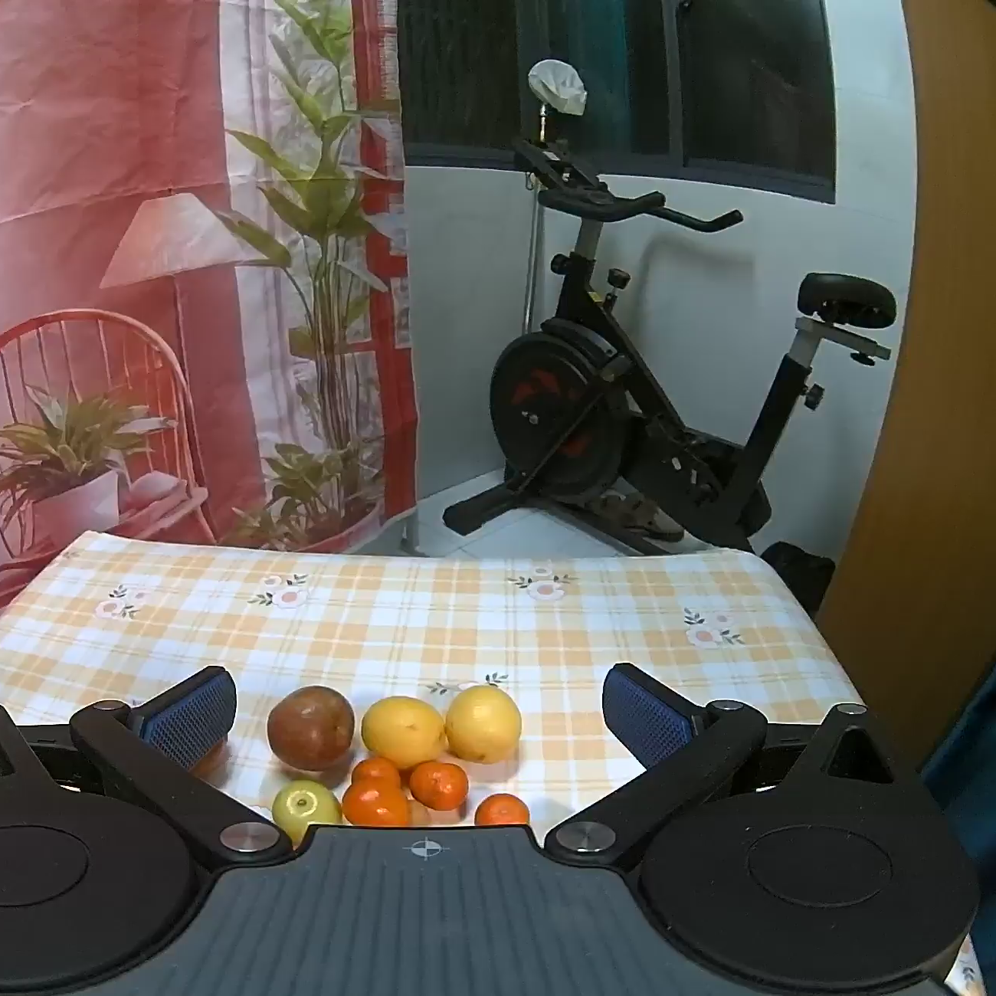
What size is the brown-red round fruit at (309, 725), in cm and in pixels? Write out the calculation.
Physical size ≈ 6.0 cm
Edge pixels: (282, 698), (341, 757)
Size in the image = √((341 − 282)² + (757 − 698)²) = 83 px
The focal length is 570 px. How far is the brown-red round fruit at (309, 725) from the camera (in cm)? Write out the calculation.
Distance from the camera = focal length × physical size ÷ size in the image = 570 × 6.0 ÷ 83 = 41.2 cm
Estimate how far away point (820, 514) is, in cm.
118.3
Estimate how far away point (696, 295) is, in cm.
126.6
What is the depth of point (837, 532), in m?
1.158
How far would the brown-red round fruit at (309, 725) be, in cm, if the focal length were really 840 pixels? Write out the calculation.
Distance from the camera = focal length × physical size ÷ size in the image = 840 × 6.0 ÷ 83 = 60.7 cm
